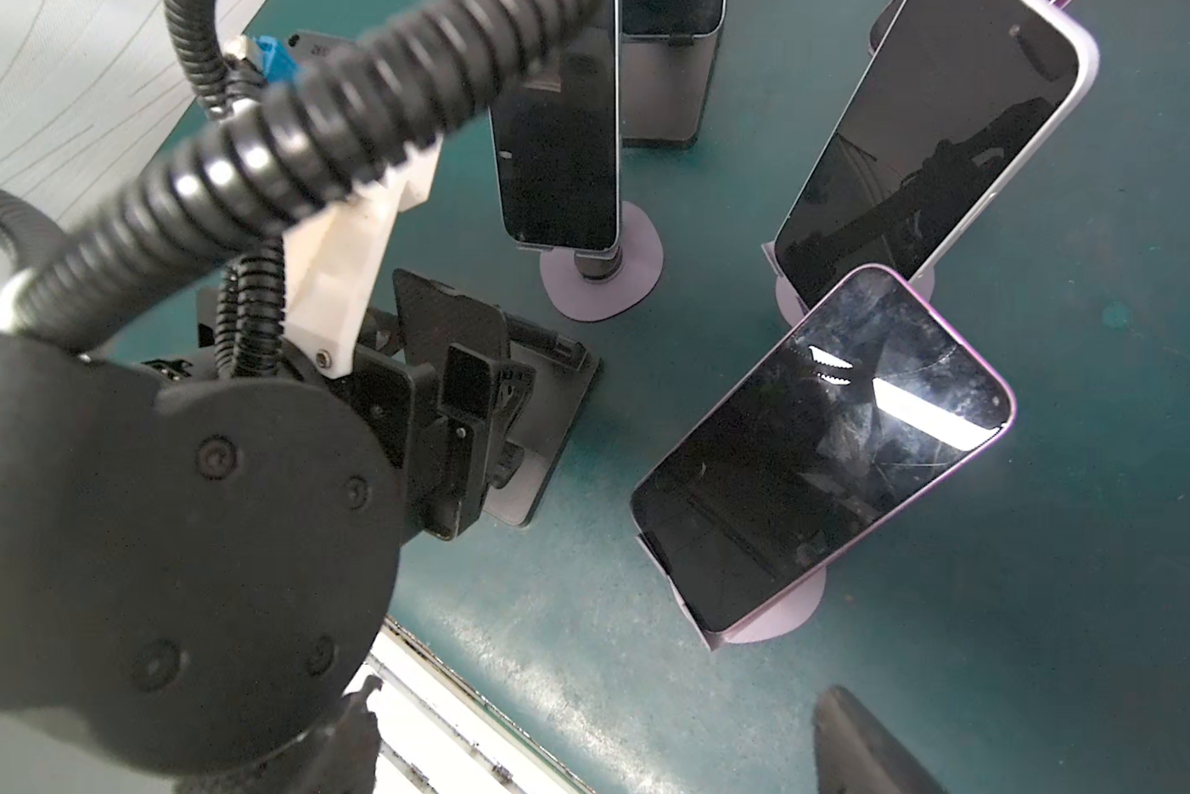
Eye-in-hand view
Compute the depth of the white-framed phone near 934,126 in camera coordinates.
Answer:
I'd say 21.3 cm.
I'm curious how long the purple-framed phone near 819,450 is.
Answer:
Somewhere around 14.7 cm.
